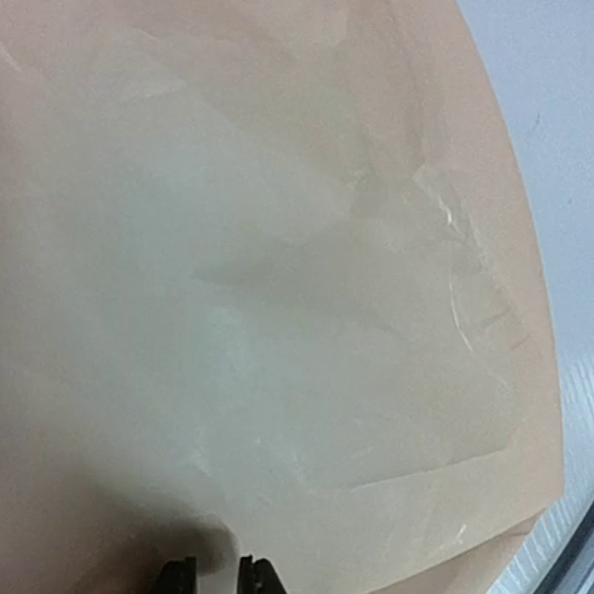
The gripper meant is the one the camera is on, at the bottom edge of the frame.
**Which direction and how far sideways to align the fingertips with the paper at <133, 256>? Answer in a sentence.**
Seen from the wrist camera, the paper at <133, 256> is offset from the fingertips by 0.7 inches to the left.

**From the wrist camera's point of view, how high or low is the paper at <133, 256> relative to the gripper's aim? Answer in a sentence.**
Aligning the fingers with the paper at <133, 256>, as seen in the wrist camera, takes a vertical move of 2.3 inches up.

